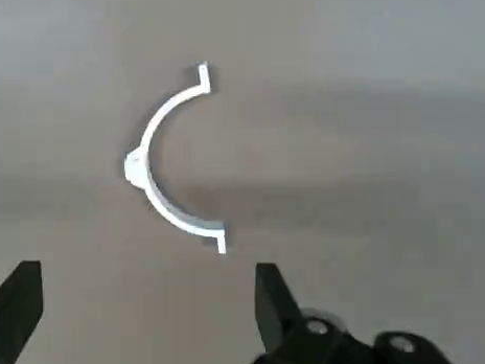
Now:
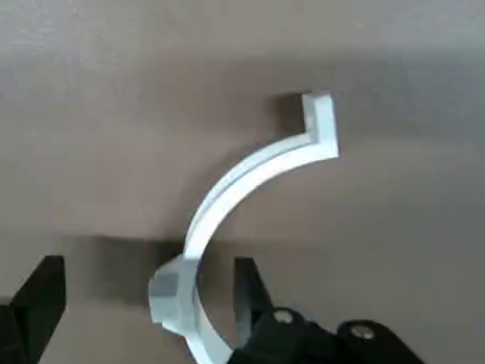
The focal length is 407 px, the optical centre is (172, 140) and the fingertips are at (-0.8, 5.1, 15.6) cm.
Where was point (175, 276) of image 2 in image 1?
[137, 159]
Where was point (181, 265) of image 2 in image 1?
[138, 149]
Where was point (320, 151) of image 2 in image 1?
[202, 89]
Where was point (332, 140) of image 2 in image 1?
[208, 83]
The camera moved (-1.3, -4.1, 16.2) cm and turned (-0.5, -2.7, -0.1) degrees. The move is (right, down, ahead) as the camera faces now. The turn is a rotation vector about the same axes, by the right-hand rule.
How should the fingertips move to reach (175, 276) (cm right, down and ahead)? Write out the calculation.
Same point in image 1: (137, 159)
Lens distortion: small
Corrected for the turn = (137, 159) rotated by (0.5, 2.7, 0.1) degrees = (156, 155)
Shift in y = 155 − 276 = -121 px
Pixels from centre = 155 − 140 = 15 px
Depth = (focal length × move down − pixels from centre × move ahead) ÷ shift = (407 × (-4.1) − 15 × 16.2) ÷ (-121) = (-1668.7 − 243) ÷ (-121) = -1911.7 ÷ (-121) = 15.8 cm
Right of the camera = (x − centre x) × depth ÷ focal length = (175 − 172) × 15.8 ÷ 407 = 0.1 cm
Down from the camera = (y − centre y) × depth ÷ focal length = (276 − 140) × 15.8 ÷ 407 = 5.3 cm
Offset = (right, down, depth) − fingertips = (0.1, 5.3, 15.8) − (-0.8, 5.1, 15.6) = (0.9, 0.2, 0.2) cm
Between the fingers? yes
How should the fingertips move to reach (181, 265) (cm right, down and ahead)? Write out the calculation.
Same point in image 1: (138, 149)
Lens distortion: small
Corrected for the turn = (138, 149) rotated by (0.5, 2.7, 0.1) degrees = (157, 145)
Shift in y = 145 − 265 = -120 px
Pixels from centre = 145 − 140 = 5 px
Depth = (focal length × move down − pixels from centre × move ahead) ÷ shift = (407 × (-4.1) − 5 × 16.2) ÷ (-120) = (-1668.7 − 81) ÷ (-120) = -1749.7 ÷ (-120) = 14.6 cm
Right of the camera = (x − centre x) × depth ÷ focal length = (181 − 172) × 14.6 ÷ 407 = 0.3 cm
Down from the camera = (y − centre y) × depth ÷ focal length = (265 − 140) × 14.6 ÷ 407 = 4.5 cm
Offset = (right, down, depth) − fingertips = (0.3, 4.5, 14.6) − (-0.8, 5.1, 15.6) = (1.1, -0.6, -1.0) cm
Between the fingers? yes
